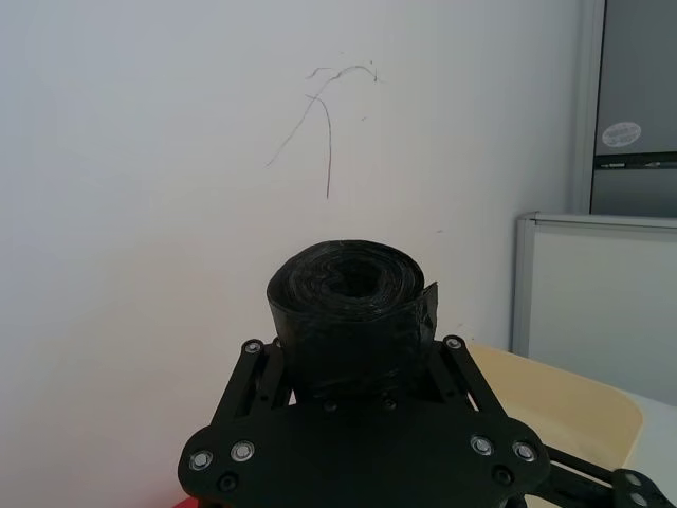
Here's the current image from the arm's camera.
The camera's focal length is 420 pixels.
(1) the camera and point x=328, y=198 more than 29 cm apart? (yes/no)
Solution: Yes
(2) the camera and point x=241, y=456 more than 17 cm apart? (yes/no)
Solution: No
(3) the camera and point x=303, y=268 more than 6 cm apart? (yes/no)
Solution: Yes
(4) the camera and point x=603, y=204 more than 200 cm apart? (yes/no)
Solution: No
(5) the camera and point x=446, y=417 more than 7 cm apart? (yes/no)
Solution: Yes
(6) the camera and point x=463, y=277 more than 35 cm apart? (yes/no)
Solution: Yes
